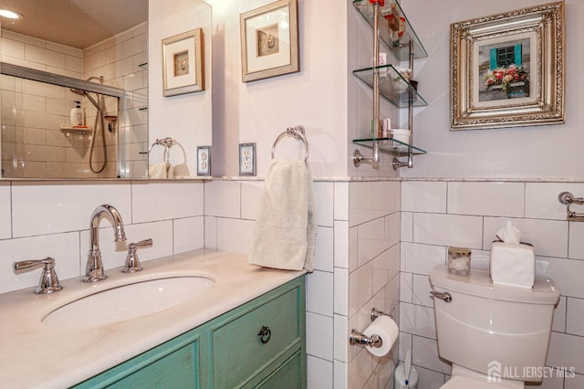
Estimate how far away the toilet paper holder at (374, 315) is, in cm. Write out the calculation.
Edge pixels: (376, 308), (362, 345)
Actual size ≈ 14.0 cm
Size in the image = √((376 - 362)² + (345 - 308)²) = 40 px
Focal length ≈ 330 px
Distance = focal length × actual size / size in the image = 330 × 14.0 / 40 = 115.5 cm
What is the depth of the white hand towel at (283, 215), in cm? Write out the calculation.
Edge pixels: (291, 160), (280, 269)
Actual size ≈ 36.6 cm
Size in the image = √((291 - 280)² + (269 - 160)²) = 110 px
Distance = focal length × actual size / size in the image = 330 × 36.6 / 110 = 109.8 cm
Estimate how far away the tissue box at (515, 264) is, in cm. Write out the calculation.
Edge pixels: (521, 242), (521, 287)
Actual size ≈ 17.5 cm
Size in the image = 287 - 242 = 45 px
Distance = focal length × actual size / size in the image = 330 × 17.5 / 45 = 128.3 cm
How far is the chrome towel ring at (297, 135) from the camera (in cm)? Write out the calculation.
Edge pixels: (271, 148), (309, 148)
Actual size ≈ 13.6 cm
Size in the image = 309 - 271 = 38 px
Distance = focal length × actual size / size in the image = 330 × 13.6 / 38 = 118.1 cm
